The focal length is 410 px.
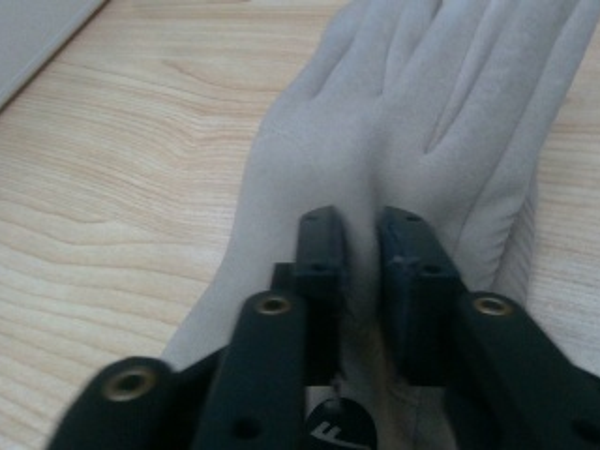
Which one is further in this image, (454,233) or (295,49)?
(295,49)

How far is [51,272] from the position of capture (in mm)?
159

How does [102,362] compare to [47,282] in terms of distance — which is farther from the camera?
[47,282]

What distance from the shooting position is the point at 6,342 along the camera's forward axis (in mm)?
146

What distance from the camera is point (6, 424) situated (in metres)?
0.130

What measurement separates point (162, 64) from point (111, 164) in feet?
0.224

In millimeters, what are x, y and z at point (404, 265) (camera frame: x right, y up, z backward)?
(20, -8, -76)

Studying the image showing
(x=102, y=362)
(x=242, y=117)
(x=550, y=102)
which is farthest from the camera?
(x=242, y=117)

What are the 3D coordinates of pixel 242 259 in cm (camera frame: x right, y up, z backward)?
(-1.7, -1.1, -12.7)

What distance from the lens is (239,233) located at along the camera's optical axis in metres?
0.134

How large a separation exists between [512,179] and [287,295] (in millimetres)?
75

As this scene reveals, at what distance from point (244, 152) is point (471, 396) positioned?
0.133 meters

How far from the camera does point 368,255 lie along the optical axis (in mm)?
96

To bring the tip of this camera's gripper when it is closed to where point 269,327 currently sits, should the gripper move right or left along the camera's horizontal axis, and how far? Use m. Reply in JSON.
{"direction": "left", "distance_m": 0.019}

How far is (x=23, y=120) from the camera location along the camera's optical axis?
8.57 inches

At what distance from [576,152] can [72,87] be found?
242 mm

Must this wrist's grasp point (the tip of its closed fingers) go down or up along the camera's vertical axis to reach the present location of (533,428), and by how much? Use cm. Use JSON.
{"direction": "down", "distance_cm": 1.7}

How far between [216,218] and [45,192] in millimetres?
86

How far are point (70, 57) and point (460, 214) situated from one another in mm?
242

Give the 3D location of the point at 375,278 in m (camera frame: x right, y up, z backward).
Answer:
(0.018, -0.012, -0.093)

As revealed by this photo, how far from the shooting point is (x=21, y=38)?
8.91 inches

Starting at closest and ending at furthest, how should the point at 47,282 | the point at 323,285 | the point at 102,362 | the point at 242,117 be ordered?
the point at 323,285 → the point at 102,362 → the point at 47,282 → the point at 242,117

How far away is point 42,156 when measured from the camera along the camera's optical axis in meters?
0.198

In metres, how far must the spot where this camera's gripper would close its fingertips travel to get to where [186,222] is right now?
0.073

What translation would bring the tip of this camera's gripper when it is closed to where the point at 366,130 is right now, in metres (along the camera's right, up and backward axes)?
(0.005, 0.033, 0.000)

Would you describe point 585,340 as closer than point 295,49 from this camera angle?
Yes

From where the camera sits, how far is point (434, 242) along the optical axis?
84 millimetres
